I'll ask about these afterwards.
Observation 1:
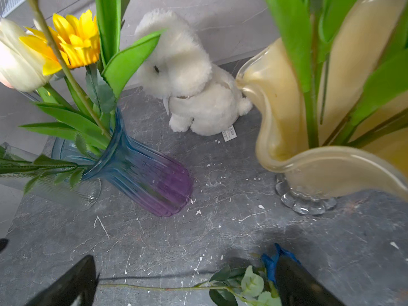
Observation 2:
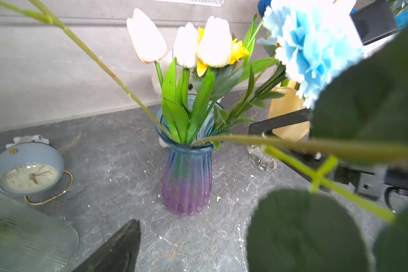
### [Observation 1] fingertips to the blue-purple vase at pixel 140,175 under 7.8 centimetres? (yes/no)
no

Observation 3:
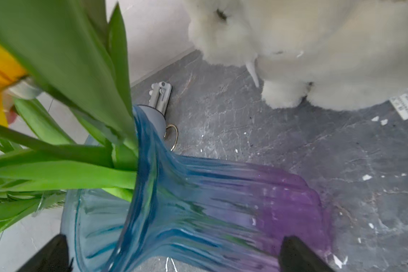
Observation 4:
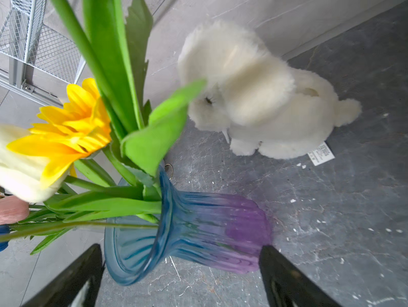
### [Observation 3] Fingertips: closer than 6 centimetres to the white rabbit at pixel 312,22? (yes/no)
no

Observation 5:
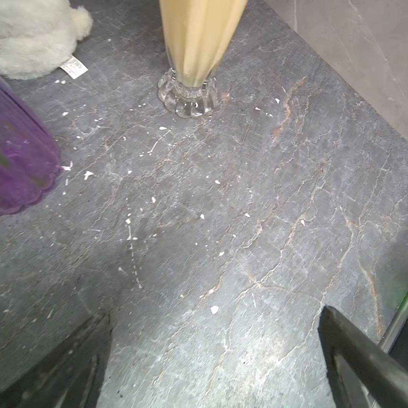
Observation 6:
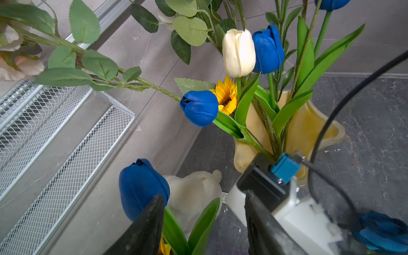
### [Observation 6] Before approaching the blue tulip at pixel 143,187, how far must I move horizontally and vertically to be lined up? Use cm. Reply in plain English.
To line the gripper up with the blue tulip at pixel 143,187, it should move 4.4 centimetres to the left and 0.0 centimetres up.

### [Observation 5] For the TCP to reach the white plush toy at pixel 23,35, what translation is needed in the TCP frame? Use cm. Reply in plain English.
Your fingertips get to the white plush toy at pixel 23,35 if you move the hand 22.8 centimetres to the left, 12.4 centimetres up and 25.9 centimetres forward.

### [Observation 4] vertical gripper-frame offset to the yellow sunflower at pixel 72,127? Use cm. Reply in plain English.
The up/down offset of the yellow sunflower at pixel 72,127 from the tool axis, in the end effector's frame, is 5.9 centimetres up.

